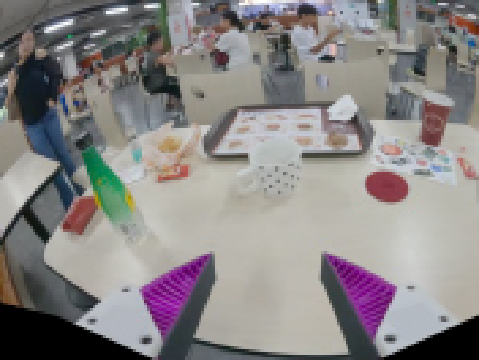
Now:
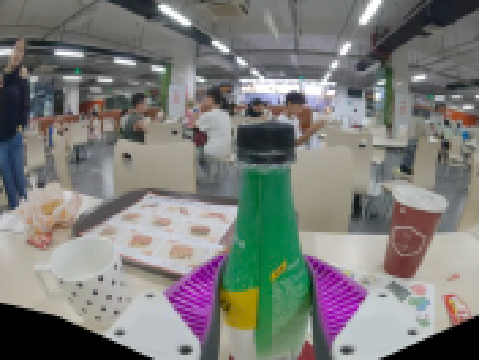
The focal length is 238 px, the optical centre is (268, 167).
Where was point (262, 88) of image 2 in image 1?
[260, 0]
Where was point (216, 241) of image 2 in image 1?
[319, 131]
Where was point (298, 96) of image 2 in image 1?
[309, 9]
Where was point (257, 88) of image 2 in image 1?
[254, 1]
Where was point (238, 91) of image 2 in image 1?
[235, 7]
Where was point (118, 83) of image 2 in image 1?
[111, 31]
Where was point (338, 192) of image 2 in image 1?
[376, 92]
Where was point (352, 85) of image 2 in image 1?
out of view
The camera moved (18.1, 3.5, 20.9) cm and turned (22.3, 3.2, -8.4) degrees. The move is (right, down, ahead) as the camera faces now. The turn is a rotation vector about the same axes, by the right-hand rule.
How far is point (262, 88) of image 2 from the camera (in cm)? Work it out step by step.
Match in image 1: (260, 0)
Lens distortion: too large to triangulate
Depth by eye ≈ 728.8 cm
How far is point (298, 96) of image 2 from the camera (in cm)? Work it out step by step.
Match in image 1: (309, 9)
Lens distortion: too large to triangulate
Depth by eye ≈ 233.2 cm
